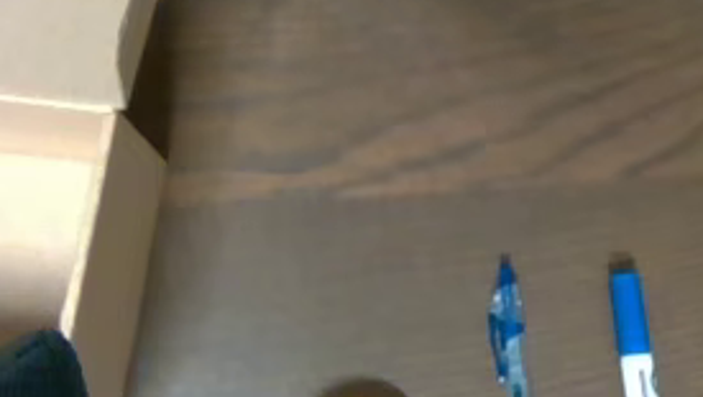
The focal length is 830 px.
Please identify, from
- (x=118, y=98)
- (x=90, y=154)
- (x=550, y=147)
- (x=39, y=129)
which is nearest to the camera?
(x=118, y=98)

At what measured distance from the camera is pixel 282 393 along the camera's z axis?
1.299 ft

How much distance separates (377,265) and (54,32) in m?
0.175

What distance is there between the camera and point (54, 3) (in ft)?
1.068

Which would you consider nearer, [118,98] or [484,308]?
[118,98]

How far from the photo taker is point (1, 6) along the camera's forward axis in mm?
324

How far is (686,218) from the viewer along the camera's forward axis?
16.09 inches

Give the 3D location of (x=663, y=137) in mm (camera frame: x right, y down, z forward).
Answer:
(162, -31, 414)

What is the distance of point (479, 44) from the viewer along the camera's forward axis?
42.0 cm

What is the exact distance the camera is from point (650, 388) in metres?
0.383

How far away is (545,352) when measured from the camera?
399mm

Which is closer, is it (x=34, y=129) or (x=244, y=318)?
(x=34, y=129)

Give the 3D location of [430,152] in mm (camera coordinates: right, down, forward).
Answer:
(40, -23, 412)

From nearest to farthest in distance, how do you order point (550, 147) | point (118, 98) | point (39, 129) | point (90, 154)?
point (118, 98), point (39, 129), point (90, 154), point (550, 147)

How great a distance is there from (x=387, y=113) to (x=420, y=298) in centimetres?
9.1

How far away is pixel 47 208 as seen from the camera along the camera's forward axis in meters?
0.403

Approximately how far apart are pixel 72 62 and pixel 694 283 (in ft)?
0.987

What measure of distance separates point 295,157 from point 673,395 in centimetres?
21.6

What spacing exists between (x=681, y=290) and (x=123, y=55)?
281mm

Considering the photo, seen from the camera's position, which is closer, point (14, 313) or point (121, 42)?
point (121, 42)

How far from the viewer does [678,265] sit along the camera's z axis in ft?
1.331

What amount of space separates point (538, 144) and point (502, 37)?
5.9 centimetres

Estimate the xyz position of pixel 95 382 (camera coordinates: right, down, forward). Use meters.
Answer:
(-0.094, 0.068, 0.343)
